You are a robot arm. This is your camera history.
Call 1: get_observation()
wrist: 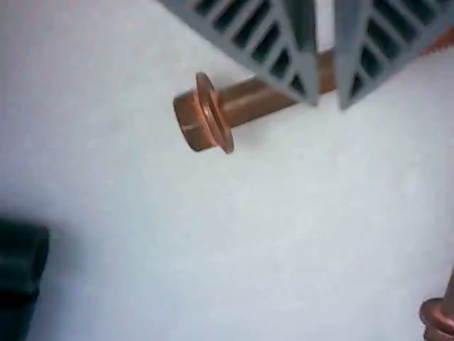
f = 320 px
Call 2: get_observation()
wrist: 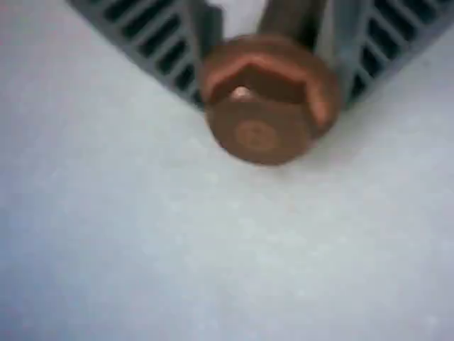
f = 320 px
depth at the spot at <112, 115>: 12.4 cm
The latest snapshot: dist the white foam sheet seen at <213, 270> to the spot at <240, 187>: 5.4 cm
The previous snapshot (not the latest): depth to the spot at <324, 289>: 16.5 cm
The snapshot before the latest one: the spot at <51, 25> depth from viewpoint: 24.7 cm
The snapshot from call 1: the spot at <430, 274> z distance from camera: 16.2 cm
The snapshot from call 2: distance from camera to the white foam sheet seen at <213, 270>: 17.5 cm
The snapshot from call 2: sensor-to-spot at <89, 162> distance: 13.1 cm
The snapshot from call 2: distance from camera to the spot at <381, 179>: 16.1 cm
